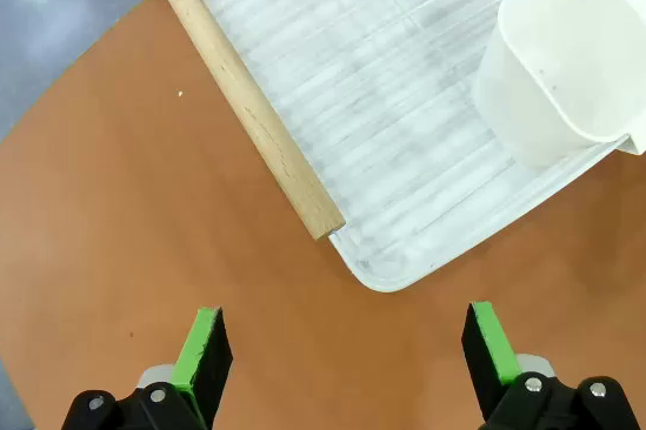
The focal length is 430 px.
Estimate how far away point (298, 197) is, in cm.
16.3
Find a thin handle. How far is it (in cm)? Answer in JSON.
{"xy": [279, 150], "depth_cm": 16.5}
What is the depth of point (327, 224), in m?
0.161
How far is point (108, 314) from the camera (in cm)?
31.4
